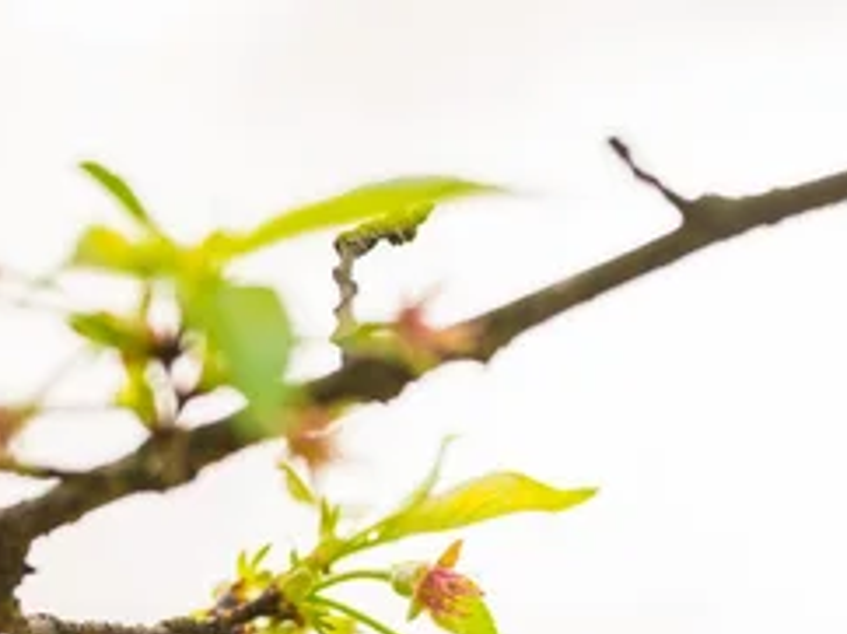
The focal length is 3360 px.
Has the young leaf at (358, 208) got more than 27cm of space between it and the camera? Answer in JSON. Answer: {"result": true}
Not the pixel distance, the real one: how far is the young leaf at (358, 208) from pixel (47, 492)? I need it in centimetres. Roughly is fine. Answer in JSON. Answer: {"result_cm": 5}
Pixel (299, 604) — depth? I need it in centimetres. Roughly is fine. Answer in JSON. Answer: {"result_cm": 48}
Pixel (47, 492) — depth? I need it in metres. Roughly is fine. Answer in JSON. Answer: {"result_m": 0.40}
